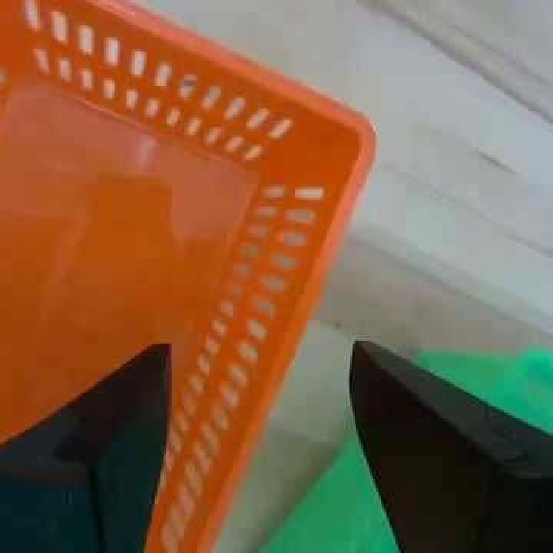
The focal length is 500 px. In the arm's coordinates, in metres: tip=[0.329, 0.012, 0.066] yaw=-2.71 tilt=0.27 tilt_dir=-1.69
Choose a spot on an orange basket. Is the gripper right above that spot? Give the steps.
Orange basket: at (91, 200)
Going straight down, the gripper lands at: (220, 308)
Offset right in the image ≈ -0.043 m
Offset up in the image ≈ 0.036 m
Image right, in the arm's axes = (cos(yaw), sin(yaw)) = (cos(-2.71), sin(-2.71)) = (-0.908, -0.418)
Image up, in the arm's axes = (-sin(yaw), cos(yaw)) = (0.418, -0.908)
Move = offset right × image right + offset up × image up = -0.043 × (-0.908, -0.418) + 0.036 × (0.418, -0.908) = (0.054, -0.015) m
New position = tip + move = (0.329, 0.012) + (0.054, -0.015) = (0.383, -0.003) m
Length of the move = √(0.054² + (-0.015)²) = 0.056 m
Lined up (within 0.02 m)? 0.056 ≥ 0.02, so no
